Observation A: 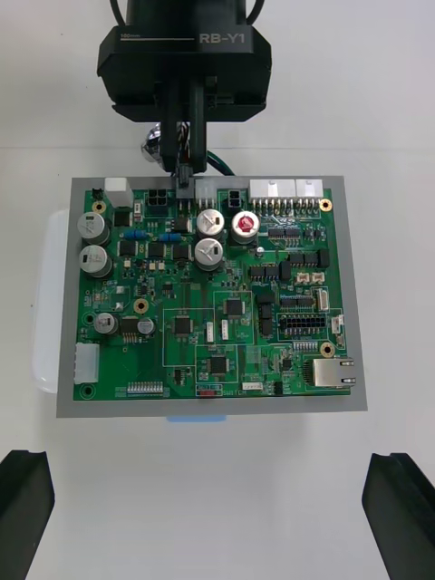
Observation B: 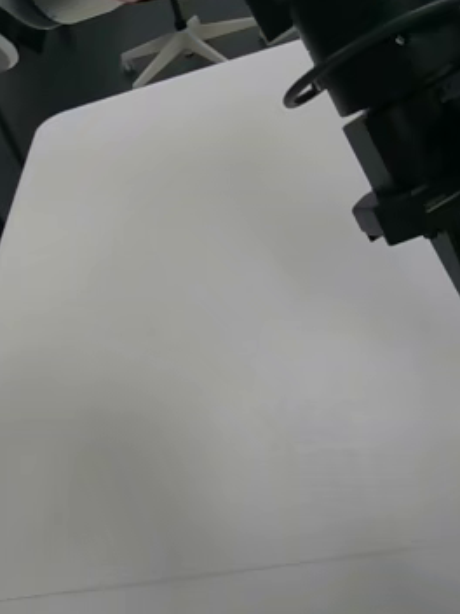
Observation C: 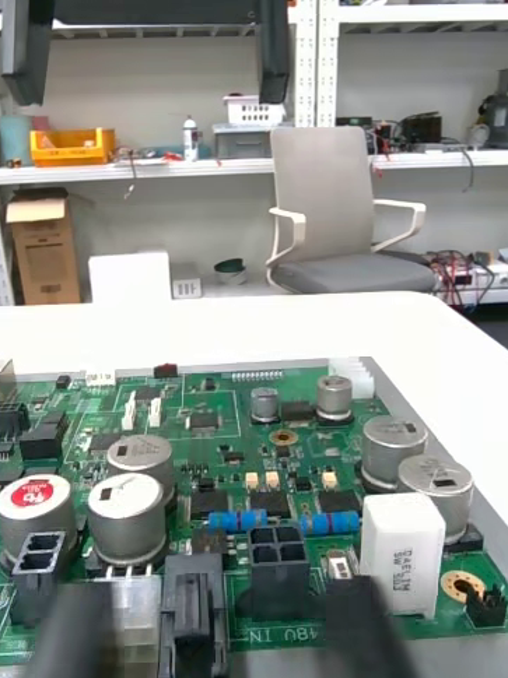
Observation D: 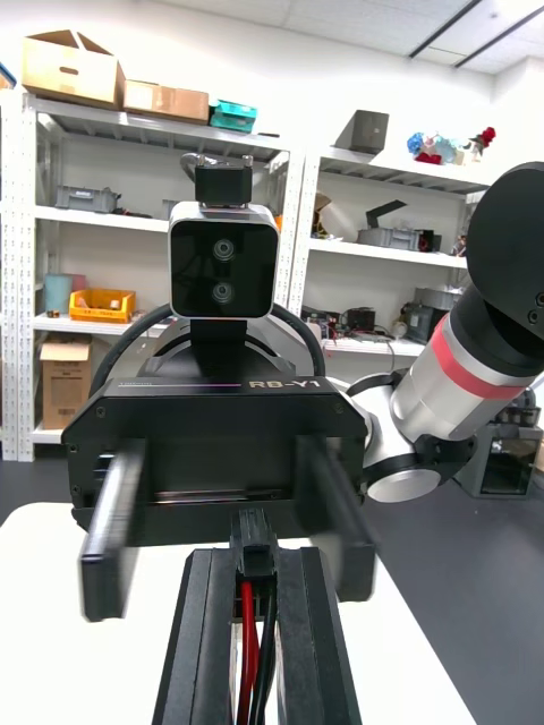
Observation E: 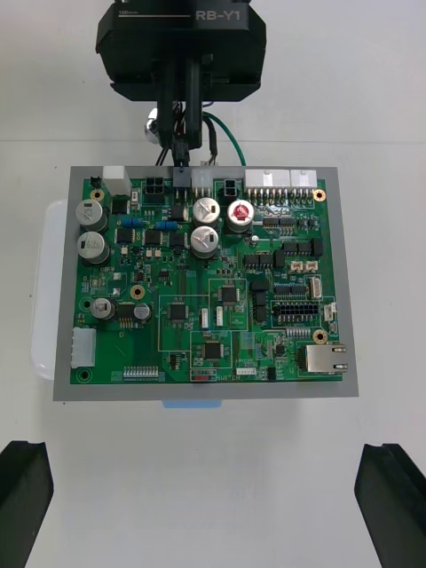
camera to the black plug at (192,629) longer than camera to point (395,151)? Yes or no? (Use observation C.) No.
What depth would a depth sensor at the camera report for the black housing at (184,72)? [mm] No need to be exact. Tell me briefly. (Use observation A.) 234 millimetres, roughly.
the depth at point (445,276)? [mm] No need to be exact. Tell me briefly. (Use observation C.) 2712 millimetres from the camera.
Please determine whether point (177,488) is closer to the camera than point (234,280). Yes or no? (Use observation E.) No.
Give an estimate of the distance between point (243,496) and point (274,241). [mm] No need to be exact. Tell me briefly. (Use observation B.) My estimate is 313 millimetres.
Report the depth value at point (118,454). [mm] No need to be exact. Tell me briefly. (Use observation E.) Approximately 343 millimetres.
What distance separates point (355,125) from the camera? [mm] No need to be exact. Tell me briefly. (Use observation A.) Close to 432 millimetres.
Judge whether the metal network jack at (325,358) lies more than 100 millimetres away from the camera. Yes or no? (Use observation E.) Yes.
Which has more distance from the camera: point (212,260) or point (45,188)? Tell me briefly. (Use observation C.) Point (212,260), by depth.
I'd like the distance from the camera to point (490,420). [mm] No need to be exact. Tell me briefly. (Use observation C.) The camera is 498 millimetres from point (490,420).
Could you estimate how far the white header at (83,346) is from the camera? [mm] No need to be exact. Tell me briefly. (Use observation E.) The depth is 211 millimetres.
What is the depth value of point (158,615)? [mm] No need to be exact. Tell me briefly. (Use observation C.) I'd estimate 108 millimetres.
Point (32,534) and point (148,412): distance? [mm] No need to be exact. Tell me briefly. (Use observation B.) It comes to 145 millimetres.
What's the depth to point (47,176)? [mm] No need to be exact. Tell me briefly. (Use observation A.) 409 millimetres from the camera.
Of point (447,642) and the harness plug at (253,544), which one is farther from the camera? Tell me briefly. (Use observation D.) Point (447,642).
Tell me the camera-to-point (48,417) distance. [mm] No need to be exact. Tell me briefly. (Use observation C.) Approximately 198 millimetres.
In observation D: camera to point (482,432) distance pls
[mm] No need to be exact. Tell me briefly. Around 2783 millimetres.
